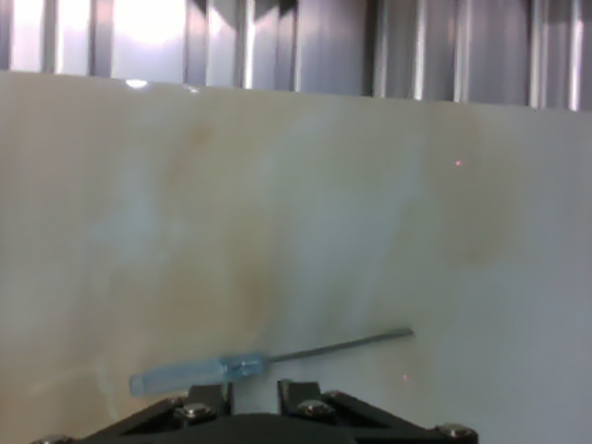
distance from camera to pixel (164,136)? Measure in cm. Digits only. Answer: 26.2
Can you estimate how far pixel (529,283) is from pixel (164,136)? Measure in cm. Digits only. Answer: 18.3
how far away is pixel (529,283) from the camera in this shot
Measure in cm. Digits only. Answer: 30.1
